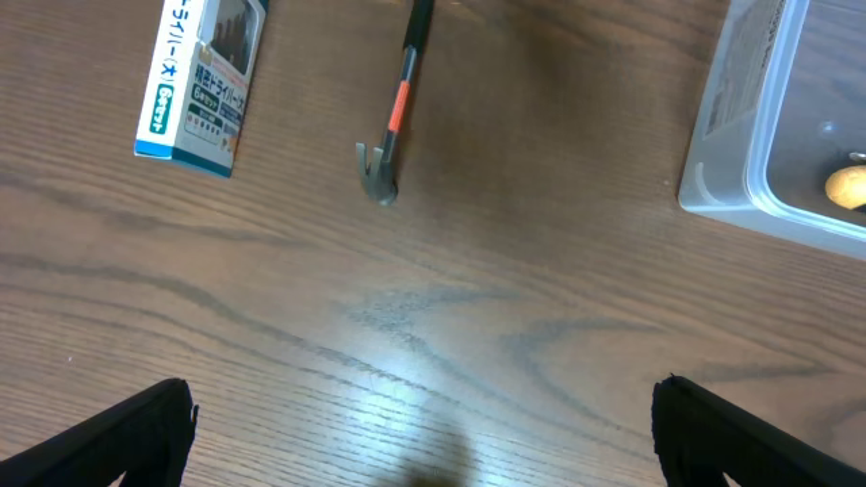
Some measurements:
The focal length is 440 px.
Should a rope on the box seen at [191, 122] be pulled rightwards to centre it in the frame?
yes

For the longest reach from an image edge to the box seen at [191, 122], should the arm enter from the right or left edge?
right

